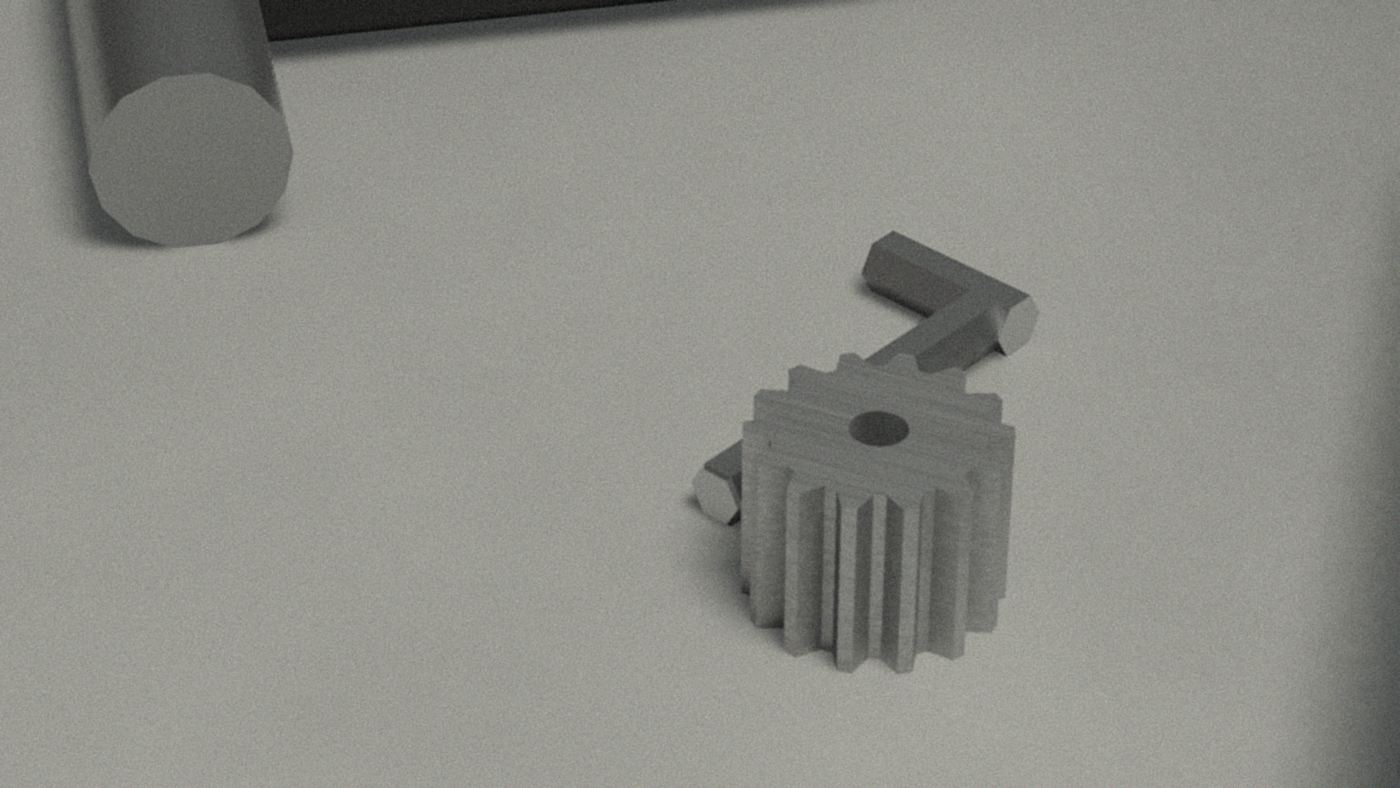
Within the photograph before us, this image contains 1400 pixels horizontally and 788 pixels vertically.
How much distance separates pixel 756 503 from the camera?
1.320 feet

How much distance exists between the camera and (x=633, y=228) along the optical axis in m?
0.483

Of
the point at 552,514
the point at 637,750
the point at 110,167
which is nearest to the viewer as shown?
the point at 637,750

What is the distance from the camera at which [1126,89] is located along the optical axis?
51.3cm

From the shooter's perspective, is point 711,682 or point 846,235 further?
point 846,235

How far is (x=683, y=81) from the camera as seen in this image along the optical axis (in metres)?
0.515

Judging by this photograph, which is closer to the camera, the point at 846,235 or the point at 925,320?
the point at 925,320

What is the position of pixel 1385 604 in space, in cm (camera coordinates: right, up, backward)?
(8.0, -2.5, -41.6)

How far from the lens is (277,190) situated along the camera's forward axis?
47.7 cm

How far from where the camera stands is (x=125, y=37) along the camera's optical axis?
0.476 metres

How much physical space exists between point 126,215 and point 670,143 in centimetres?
7.8

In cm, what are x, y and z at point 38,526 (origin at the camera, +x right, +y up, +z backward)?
(-7.9, -1.6, -42.8)

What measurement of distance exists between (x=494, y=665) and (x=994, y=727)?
0.057 m

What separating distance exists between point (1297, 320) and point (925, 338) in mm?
52

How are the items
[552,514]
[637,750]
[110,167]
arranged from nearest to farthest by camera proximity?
[637,750] → [552,514] → [110,167]

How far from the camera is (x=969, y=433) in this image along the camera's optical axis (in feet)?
1.325

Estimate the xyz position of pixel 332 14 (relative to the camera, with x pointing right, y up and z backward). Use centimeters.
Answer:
(-5.3, 5.5, -51.3)

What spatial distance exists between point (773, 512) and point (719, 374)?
5.5 centimetres

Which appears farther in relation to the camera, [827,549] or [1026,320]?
[1026,320]

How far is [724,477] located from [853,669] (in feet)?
0.105

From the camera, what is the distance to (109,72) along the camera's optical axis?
1.548 feet

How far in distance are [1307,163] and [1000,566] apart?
114 mm

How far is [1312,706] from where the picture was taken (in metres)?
0.401
